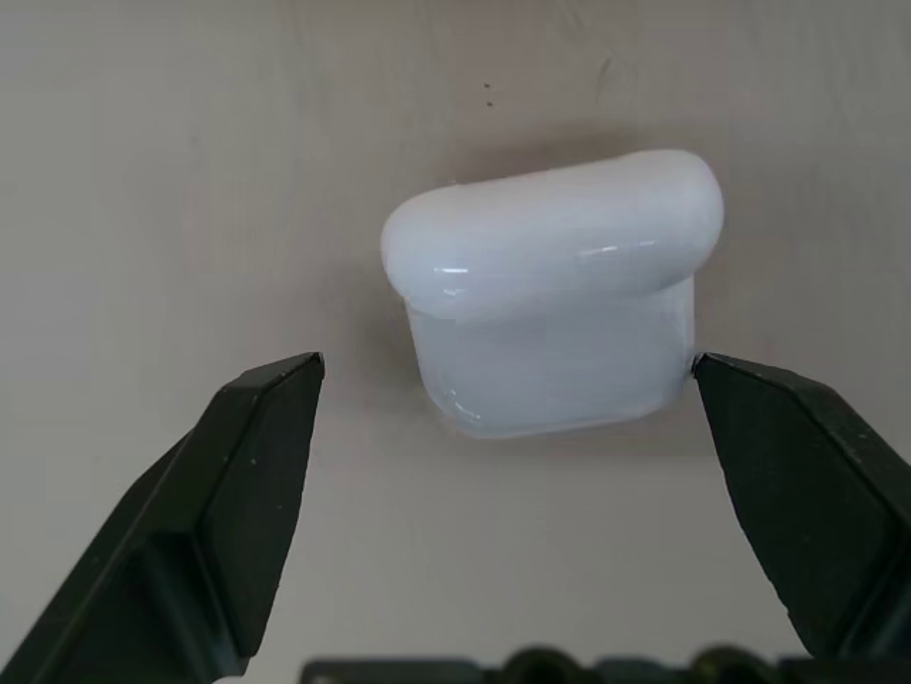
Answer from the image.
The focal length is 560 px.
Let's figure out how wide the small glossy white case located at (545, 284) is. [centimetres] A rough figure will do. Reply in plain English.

About 4 cm across.

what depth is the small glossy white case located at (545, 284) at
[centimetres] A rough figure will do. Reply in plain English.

It's about 8 cm away.

